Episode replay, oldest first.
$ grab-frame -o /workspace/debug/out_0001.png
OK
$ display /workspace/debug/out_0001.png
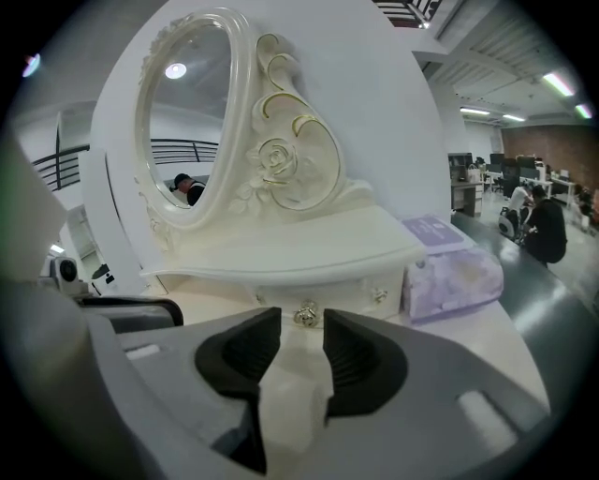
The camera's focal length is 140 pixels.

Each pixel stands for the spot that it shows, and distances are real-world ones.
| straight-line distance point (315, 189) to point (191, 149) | 565.6 cm. |
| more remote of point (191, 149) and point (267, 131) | Point (191, 149). |
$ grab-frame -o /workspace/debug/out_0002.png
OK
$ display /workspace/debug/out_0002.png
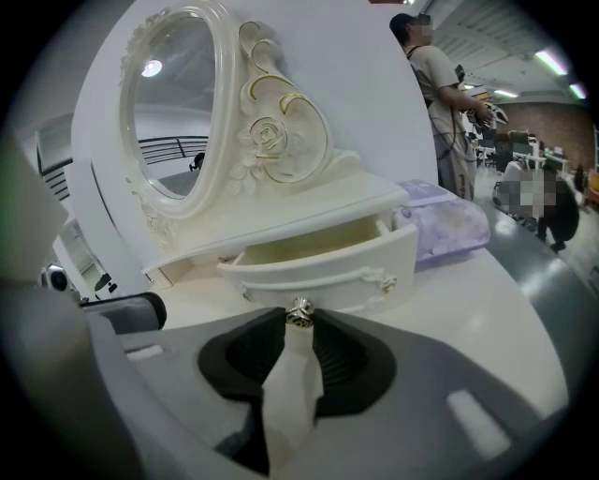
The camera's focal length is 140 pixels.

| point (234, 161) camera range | 22.0 cm. |
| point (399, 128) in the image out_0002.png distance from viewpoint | 16.6 cm. |
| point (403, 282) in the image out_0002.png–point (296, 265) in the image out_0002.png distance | 9.7 cm. |
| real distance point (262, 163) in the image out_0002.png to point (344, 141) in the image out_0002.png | 13.7 cm. |
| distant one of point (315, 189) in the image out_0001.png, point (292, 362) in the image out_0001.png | Point (315, 189) in the image out_0001.png. |
